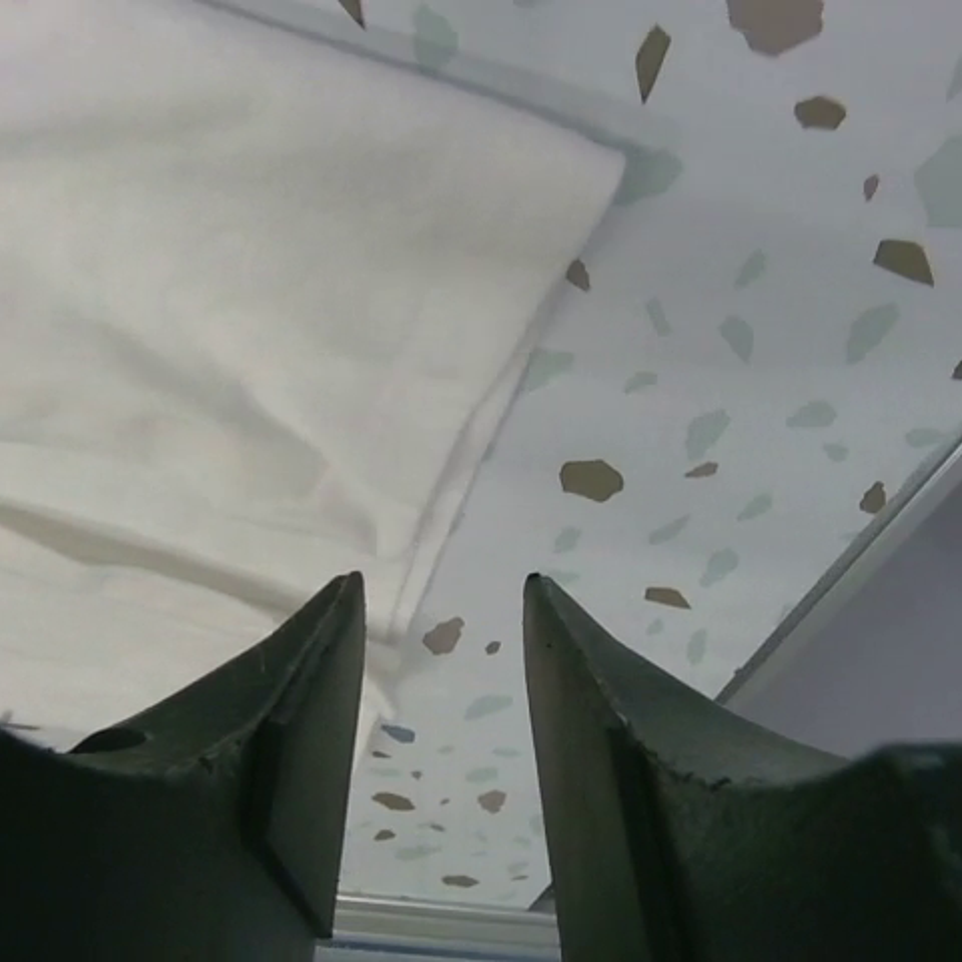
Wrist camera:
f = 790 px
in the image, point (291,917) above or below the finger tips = below
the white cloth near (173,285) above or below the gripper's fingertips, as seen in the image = above
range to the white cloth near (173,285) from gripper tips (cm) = 9.3
